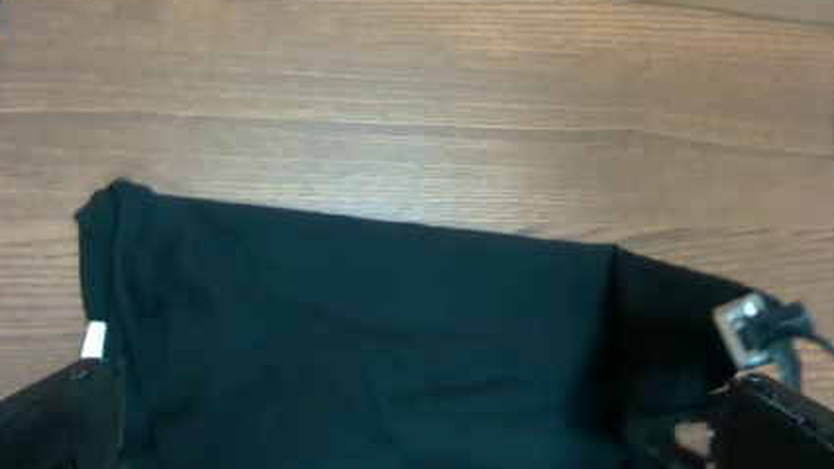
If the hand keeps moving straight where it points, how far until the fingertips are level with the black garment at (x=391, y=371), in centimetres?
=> About 31 cm.
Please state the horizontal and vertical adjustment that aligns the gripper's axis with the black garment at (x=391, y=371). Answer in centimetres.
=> 3 cm to the left, then 29 cm down.
